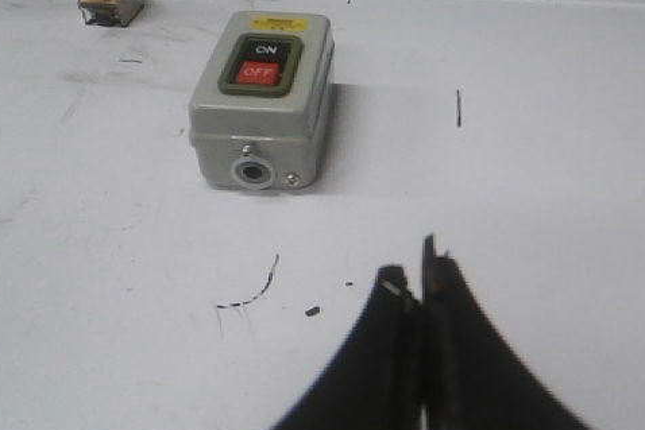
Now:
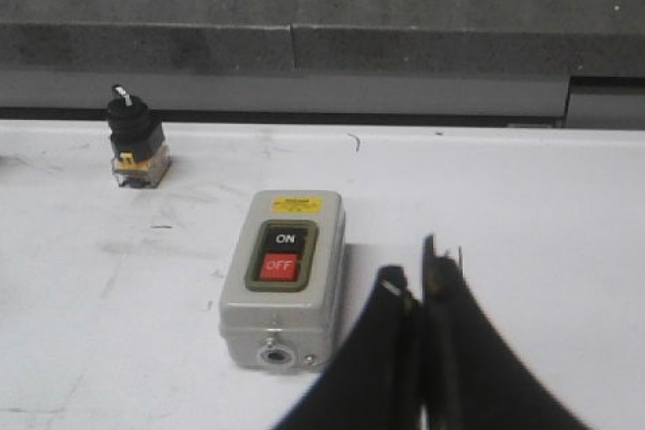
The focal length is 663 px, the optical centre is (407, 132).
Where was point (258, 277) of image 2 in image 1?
[234, 80]
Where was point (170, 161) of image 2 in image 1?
[143, 3]
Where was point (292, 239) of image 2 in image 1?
[273, 50]
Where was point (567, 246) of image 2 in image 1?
[575, 92]
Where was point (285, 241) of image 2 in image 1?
[265, 52]
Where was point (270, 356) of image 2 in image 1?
[246, 172]
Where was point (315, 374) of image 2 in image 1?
[296, 196]
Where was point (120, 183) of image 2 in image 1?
[87, 21]
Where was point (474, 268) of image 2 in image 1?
[473, 110]
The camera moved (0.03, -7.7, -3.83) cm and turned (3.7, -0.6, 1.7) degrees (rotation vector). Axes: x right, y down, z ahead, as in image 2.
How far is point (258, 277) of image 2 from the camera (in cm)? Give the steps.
Same point in image 1: (234, 80)
Lens distortion: small
Corrected for the turn = (234, 80) rotated by (-3.7, 0.6, -1.7) degrees = (241, 128)
Disparity in y = 128 - 277 = -149 px
Pixels from centre = 128 - 132 = -4 px
Depth = (focal length * move down - pixels from centre * move ahead) / disparity = (663 * (-7.7) - (-4) * (-3.83)) / (-149) = (-5105.1 - 15.32) / (-149) = -5120.42 / (-149) = 34.4 cm
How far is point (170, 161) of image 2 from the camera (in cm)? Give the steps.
Same point in image 1: (143, 3)
Lens distortion: small
Corrected for the turn = (143, 3) rotated by (-3.7, 0.6, -1.7) degrees = (151, 55)
Disparity in y = 55 - 161 = -106 px
Pixels from centre = 55 - 132 = -77 px
Depth = (focal length * move down - pixels from centre * move ahead) / disparity = (663 * (-7.7) - (-77) * (-3.83)) / (-106) = (-5105.1 - 294.91) / (-106) = -5400.01 / (-106) = 50.9 cm
